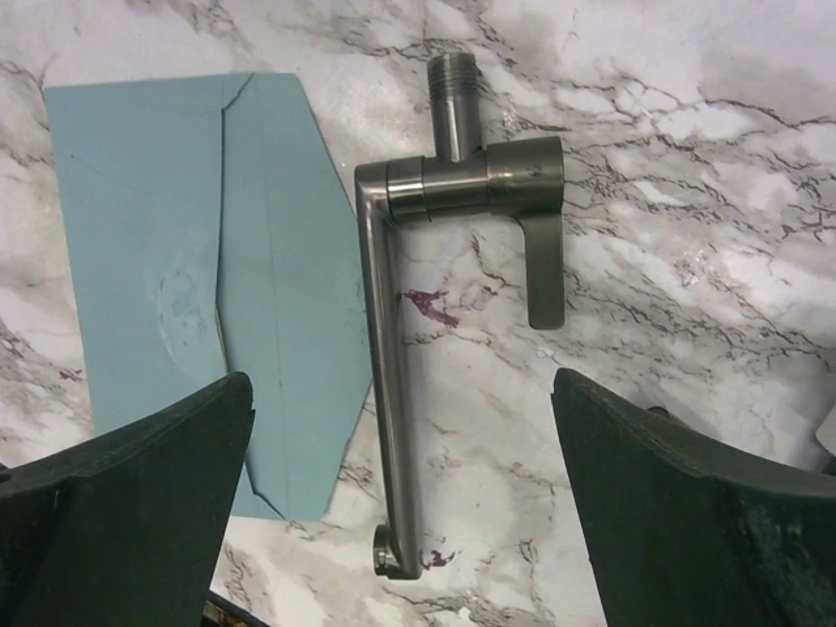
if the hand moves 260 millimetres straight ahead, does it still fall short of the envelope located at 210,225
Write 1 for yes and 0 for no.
0
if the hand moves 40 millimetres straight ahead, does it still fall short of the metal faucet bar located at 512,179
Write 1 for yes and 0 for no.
1
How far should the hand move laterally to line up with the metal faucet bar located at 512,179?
4.1 centimetres to the right
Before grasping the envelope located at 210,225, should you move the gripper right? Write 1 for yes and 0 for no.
0
